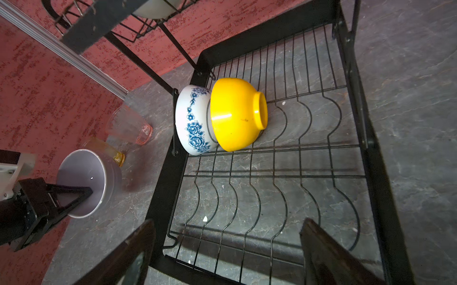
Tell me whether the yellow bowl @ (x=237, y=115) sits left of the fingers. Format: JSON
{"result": false}
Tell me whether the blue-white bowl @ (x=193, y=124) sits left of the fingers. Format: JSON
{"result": true}
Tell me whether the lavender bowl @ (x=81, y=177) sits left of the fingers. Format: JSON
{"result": true}
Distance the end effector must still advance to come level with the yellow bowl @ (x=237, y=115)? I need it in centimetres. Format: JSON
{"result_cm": 13.8}
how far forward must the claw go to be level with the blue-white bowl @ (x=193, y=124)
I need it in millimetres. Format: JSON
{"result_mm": 160}
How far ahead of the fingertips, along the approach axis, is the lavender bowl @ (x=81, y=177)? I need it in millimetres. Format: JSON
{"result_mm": 213}
